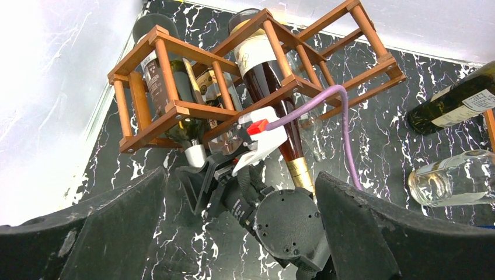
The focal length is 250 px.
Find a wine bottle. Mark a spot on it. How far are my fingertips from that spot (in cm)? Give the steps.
Where the fingertips would meet: at (238, 172), depth ≈ 14.9 cm
Wine bottle: at (466, 98), depth ≈ 46.7 cm
Ahead = object depth - fingertip depth = 46.7 - 14.9 = 31.8 cm
Right of the fingertips ≈ 42.1 cm
Down from the fingertips ≈ -9.9 cm
Total distance = sqrt(ahead^2 + right^2 + down^2) = sqrt(31.8^2 + 42.1^2 + (-9.9)^2) = 53.7 cm
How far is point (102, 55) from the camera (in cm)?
54.0
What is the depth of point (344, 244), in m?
0.106
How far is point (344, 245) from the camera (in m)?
0.106
